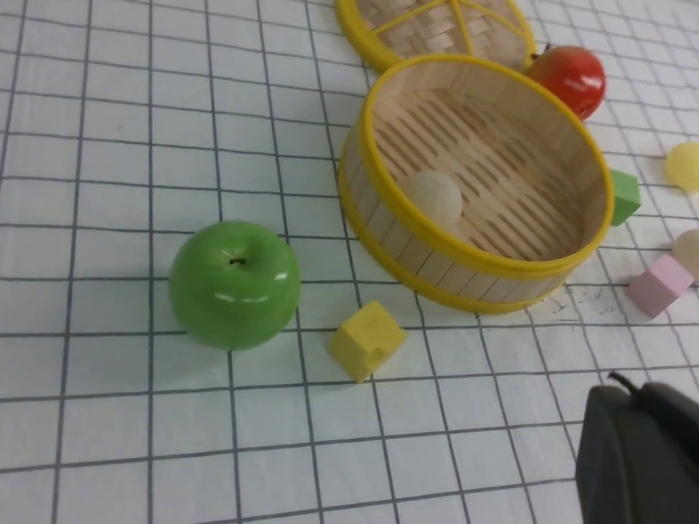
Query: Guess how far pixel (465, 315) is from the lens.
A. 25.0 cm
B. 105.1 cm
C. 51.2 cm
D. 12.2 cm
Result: C
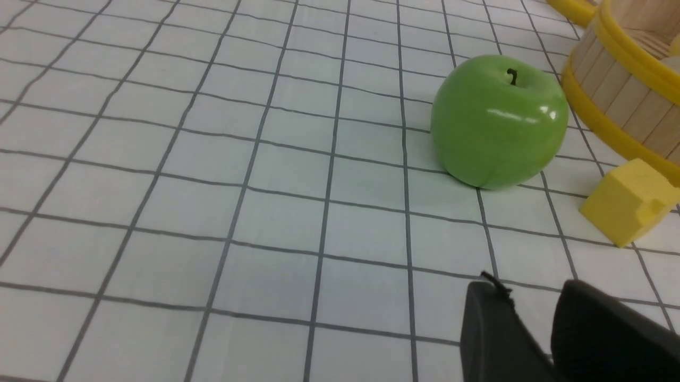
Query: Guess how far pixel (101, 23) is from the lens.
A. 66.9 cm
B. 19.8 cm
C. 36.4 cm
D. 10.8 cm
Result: C
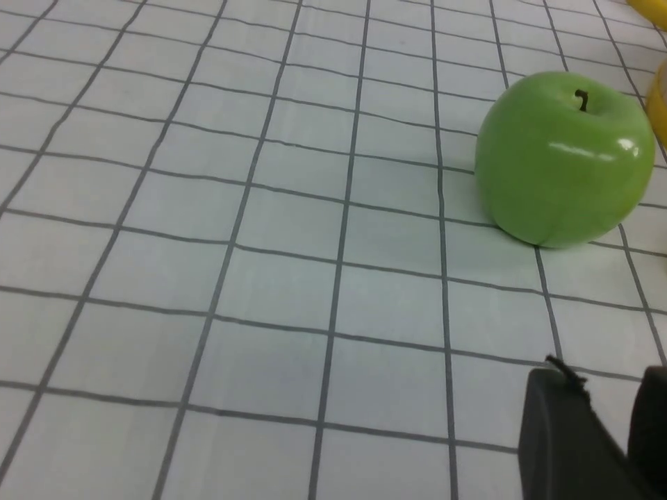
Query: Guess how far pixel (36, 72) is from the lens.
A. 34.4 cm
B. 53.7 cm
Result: A
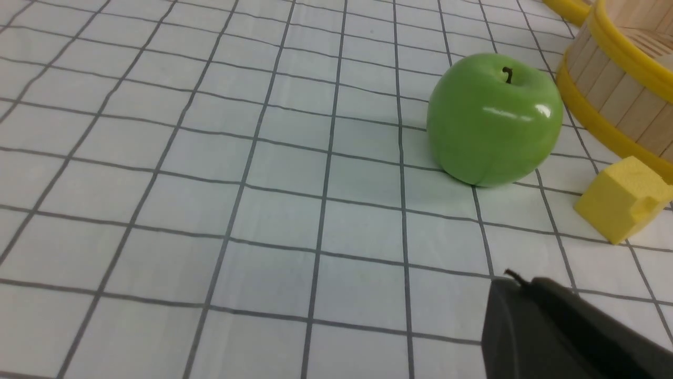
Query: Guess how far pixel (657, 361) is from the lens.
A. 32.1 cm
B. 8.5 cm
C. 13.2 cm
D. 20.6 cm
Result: B
